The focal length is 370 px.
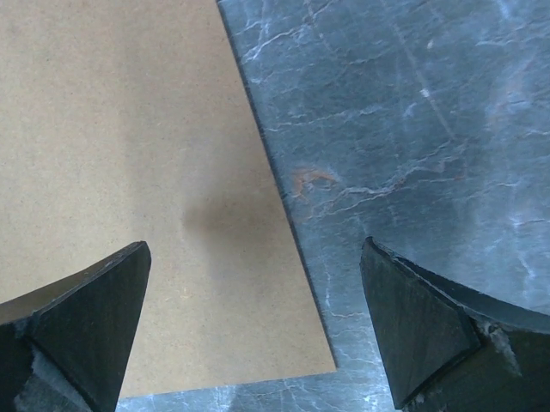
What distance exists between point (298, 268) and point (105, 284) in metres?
0.085

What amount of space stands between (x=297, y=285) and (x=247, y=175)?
5.4 cm

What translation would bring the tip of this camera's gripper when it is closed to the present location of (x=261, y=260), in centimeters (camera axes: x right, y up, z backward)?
(0.3, -0.7, -1.7)

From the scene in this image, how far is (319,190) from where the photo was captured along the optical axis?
0.507 ft

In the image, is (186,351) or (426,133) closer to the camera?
(426,133)

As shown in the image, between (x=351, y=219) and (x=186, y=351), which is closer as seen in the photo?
(x=351, y=219)

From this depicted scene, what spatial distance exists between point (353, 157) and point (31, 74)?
0.494 ft

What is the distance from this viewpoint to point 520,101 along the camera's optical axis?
13.3 centimetres

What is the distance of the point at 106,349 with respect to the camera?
0.104 m

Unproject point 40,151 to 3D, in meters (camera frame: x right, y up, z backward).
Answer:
(-0.114, 0.027, -0.174)

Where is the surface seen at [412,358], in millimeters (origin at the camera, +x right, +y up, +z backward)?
(37, -41, -100)

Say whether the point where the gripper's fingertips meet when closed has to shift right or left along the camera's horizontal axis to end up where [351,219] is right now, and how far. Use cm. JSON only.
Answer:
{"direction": "right", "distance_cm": 4.0}

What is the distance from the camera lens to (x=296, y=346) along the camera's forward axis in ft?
0.569

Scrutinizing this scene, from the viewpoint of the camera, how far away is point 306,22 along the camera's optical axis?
0.139 metres

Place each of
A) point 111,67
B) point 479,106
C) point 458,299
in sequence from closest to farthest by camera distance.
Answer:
point 458,299 < point 479,106 < point 111,67

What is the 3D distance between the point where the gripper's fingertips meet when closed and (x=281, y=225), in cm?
1.8

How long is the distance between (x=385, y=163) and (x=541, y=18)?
67 millimetres

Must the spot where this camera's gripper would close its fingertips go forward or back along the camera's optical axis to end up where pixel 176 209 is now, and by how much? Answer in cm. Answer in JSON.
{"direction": "forward", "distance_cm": 1.9}

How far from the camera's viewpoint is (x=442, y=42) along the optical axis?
13.3cm

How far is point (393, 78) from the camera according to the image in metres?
0.139

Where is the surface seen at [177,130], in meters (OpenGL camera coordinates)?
(-0.042, 0.033, -0.159)

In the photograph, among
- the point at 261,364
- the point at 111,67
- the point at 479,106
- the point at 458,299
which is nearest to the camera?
the point at 458,299

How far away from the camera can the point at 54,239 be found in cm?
18.6

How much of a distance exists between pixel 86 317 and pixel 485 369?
0.089 meters

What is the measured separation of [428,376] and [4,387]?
0.090 m

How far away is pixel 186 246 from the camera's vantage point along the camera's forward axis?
0.172 m

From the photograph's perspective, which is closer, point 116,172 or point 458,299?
point 458,299
